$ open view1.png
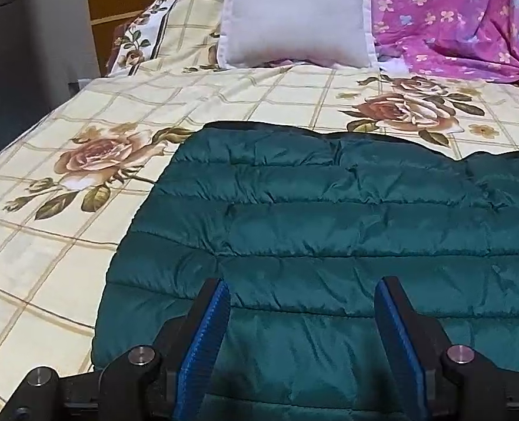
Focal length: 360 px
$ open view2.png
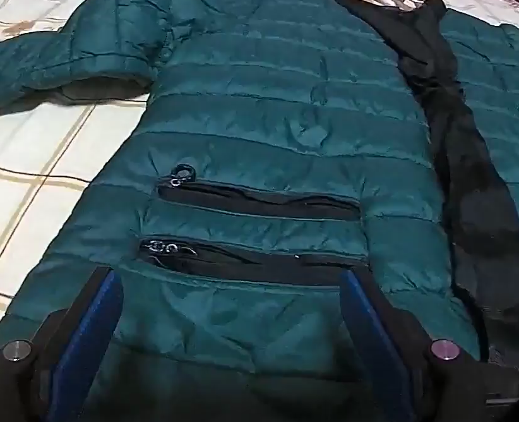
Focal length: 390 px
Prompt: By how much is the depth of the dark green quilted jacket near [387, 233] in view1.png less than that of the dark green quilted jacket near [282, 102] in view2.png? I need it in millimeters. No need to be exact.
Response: 75 millimetres

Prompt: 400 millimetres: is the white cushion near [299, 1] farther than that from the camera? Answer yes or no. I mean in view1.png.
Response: Yes

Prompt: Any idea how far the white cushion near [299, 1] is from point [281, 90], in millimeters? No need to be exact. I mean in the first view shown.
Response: 313 millimetres

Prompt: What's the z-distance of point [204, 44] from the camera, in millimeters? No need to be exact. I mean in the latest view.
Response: 314 millimetres

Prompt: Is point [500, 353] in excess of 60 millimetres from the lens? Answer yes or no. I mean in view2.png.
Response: Yes

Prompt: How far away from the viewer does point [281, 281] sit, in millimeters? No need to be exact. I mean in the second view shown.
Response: 176 millimetres

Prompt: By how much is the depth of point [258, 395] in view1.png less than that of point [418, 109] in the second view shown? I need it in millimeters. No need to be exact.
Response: 125 millimetres

